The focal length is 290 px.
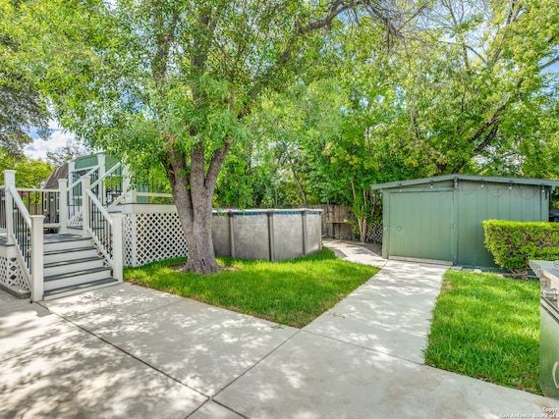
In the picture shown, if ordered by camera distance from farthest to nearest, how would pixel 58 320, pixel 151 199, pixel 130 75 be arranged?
pixel 151 199, pixel 130 75, pixel 58 320

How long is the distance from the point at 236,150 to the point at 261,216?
6.28 ft

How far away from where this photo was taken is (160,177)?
5.91 metres

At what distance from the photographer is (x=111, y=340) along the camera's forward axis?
2892 millimetres

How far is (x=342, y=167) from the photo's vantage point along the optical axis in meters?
10.6

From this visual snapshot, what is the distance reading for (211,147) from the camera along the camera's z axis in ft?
17.2

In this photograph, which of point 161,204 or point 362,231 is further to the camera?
point 362,231

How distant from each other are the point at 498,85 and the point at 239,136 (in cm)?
885

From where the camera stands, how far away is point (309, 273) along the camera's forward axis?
569 cm

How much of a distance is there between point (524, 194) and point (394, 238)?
2.96m

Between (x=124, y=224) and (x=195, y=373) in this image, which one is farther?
(x=124, y=224)

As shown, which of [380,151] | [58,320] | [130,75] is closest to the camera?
[58,320]

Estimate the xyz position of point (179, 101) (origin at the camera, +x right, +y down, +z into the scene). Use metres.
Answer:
(-1.44, -1.55, 4.05)

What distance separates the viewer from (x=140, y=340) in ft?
9.47

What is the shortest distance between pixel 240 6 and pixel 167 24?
3.86ft

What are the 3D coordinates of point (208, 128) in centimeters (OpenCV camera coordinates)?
(-105, -121, 420)

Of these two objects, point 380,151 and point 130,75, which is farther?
point 380,151

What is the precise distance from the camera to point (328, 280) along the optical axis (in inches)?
207

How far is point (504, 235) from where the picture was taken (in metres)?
5.76

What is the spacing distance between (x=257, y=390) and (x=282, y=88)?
174 inches

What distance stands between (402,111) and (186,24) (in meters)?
7.90

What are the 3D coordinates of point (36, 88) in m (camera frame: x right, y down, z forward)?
(-4.38, -2.18, 4.99)

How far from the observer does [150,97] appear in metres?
3.97
